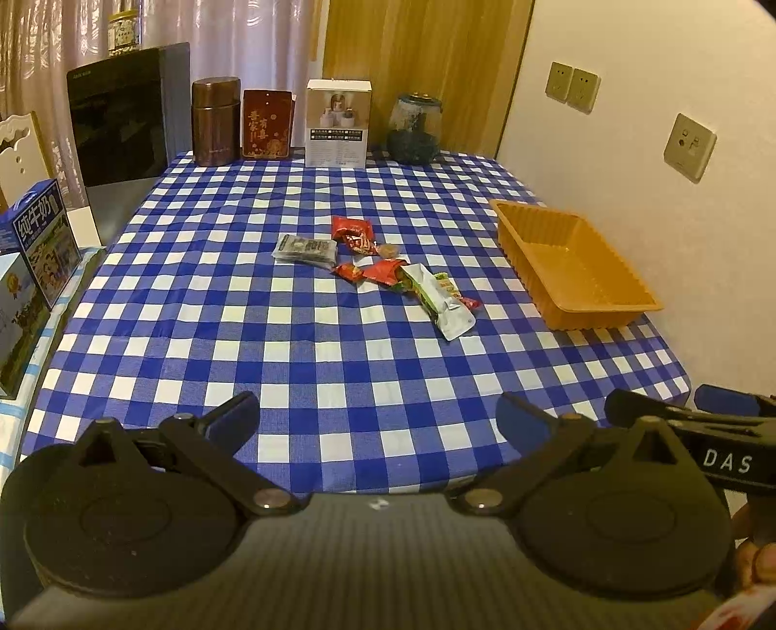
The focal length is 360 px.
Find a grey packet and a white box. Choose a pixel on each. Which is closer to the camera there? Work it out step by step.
Grey packet: at (306, 250), depth ≈ 48.3 cm
White box: at (337, 122), depth ≈ 68.5 cm
Compare the depths: 48.3 < 68.5
Closer: grey packet
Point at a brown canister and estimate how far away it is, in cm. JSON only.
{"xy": [216, 120], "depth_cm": 64.6}
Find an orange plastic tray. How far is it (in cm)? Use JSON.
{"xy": [577, 266], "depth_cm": 57.9}
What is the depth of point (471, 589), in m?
0.04
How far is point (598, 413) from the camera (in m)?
0.35
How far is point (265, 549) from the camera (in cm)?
4.6
